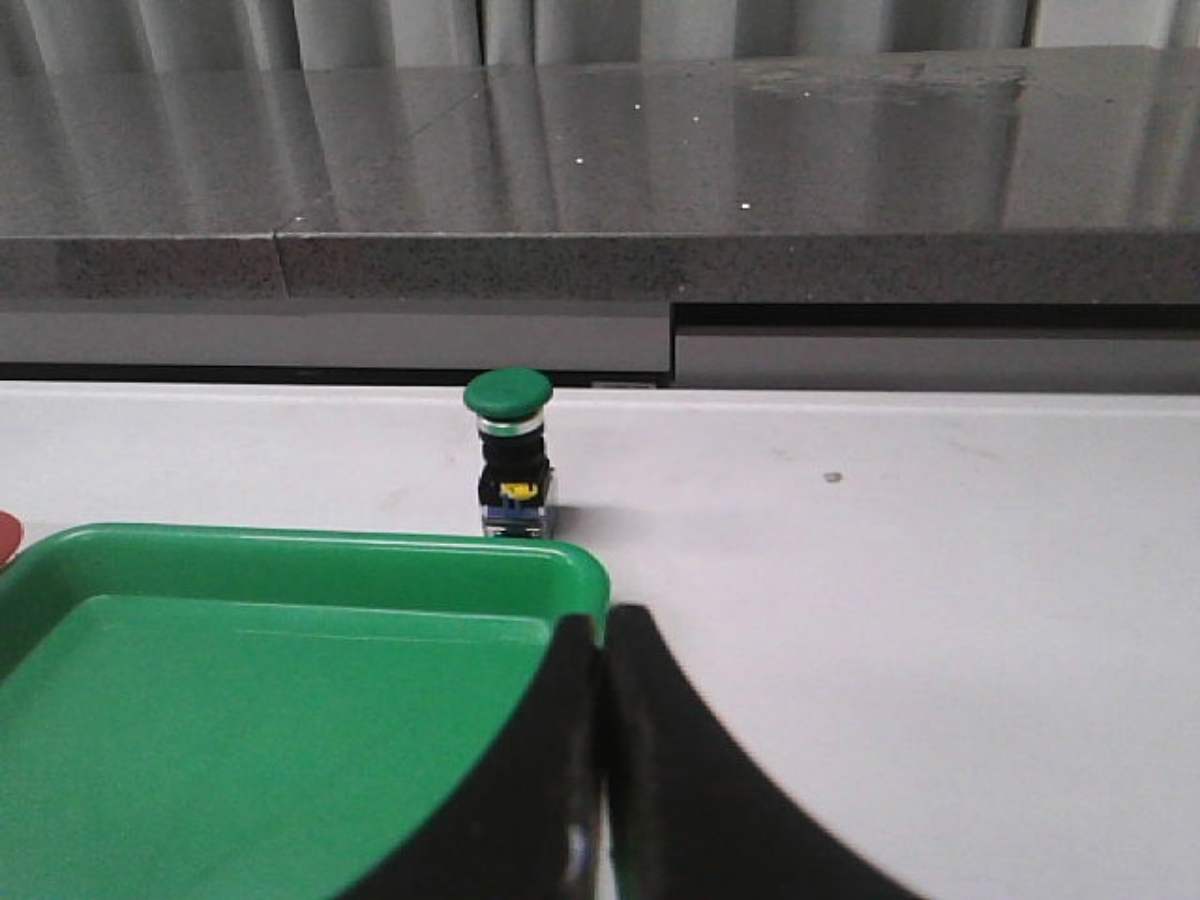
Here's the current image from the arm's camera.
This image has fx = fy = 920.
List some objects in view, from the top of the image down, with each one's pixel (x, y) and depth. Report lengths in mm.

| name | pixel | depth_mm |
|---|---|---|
| black and green bottle | [516, 490] | 401 |
| green plastic tray | [186, 711] | 344 |

